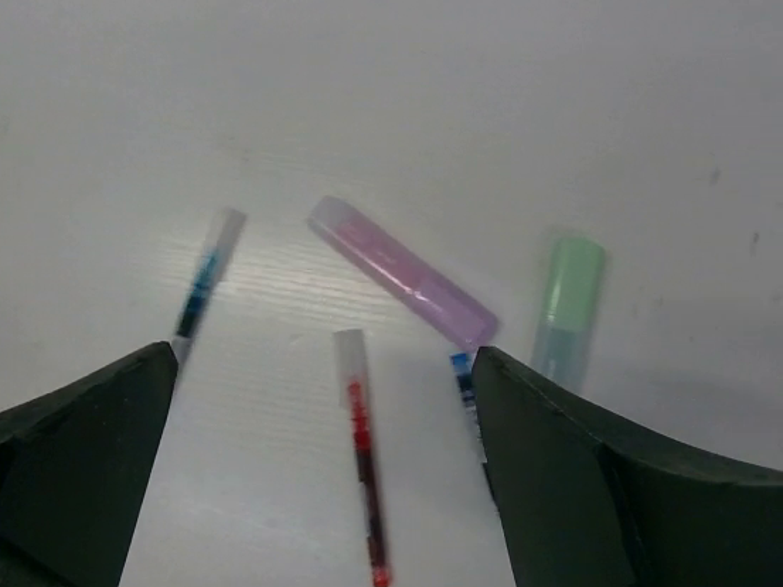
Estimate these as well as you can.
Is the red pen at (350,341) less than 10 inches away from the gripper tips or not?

yes

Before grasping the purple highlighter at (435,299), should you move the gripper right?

yes

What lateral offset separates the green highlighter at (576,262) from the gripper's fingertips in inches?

right by 4.8

